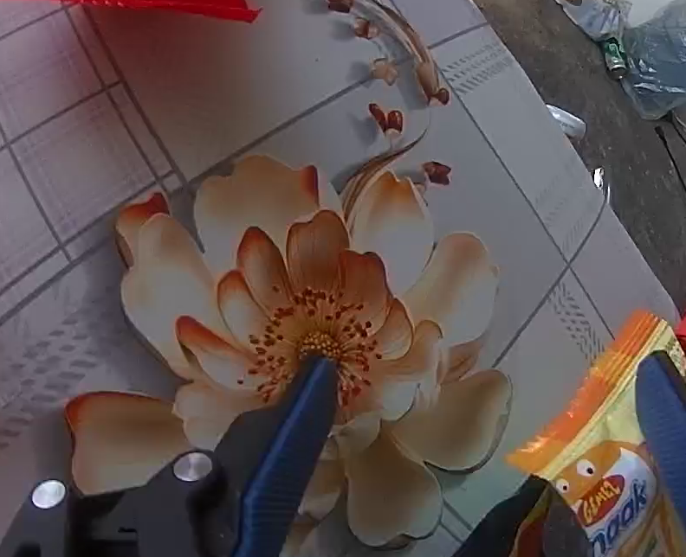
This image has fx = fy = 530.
| point <279, 61> range from camera | 15.1 centimeters |
| the grey-checked counter at <342, 14> z distance from camera | 16.6 centimeters |
| point <260, 454> z distance from camera | 8.6 centimeters |
| point <279, 61> distance from the grey-checked counter at <342, 14> | 3.4 centimeters |
